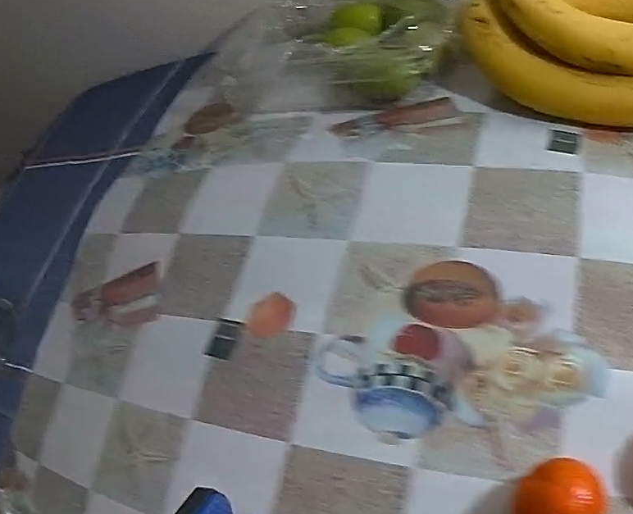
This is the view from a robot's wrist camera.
Query: what is distance of the checked tablecloth at [348, 227] to the camera
A) 0.495 m
B) 0.309 m
Result: B
Query: Assess if the spot at pixel [448, 6] is at a larger distance from the camera than the spot at pixel [503, 247].
A) No
B) Yes
Result: B
Query: please estimate depth for the spot at pixel [595, 12]
A) 0.164 m
B) 0.280 m
Result: B
Query: Find the depth of the spot at pixel [39, 432].
A) 0.167 m
B) 0.321 m
Result: B
Query: Depth estimate for the spot at pixel [603, 32], please.
A) 0.370 m
B) 0.257 m
C) 0.533 m
Result: B
